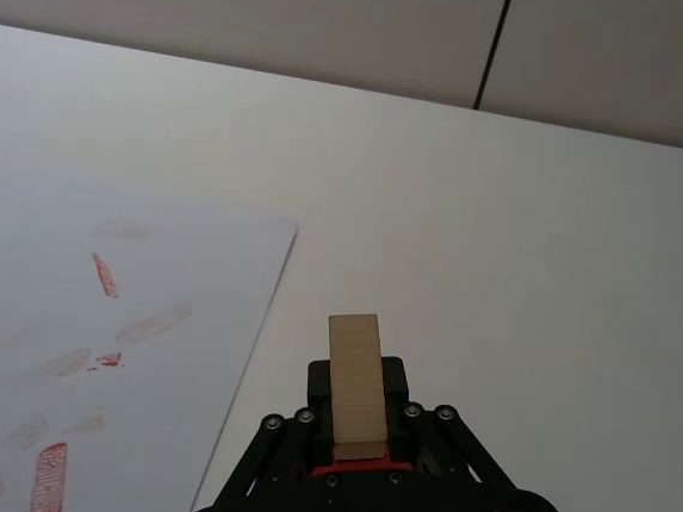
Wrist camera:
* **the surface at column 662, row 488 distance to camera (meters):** 0.22
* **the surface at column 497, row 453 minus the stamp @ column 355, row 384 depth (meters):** 0.07
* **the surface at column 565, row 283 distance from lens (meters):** 0.28
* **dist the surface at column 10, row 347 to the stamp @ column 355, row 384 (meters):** 0.20
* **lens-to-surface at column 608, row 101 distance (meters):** 0.34
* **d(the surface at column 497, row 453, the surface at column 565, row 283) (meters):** 0.11
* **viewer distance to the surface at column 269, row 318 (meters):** 0.26
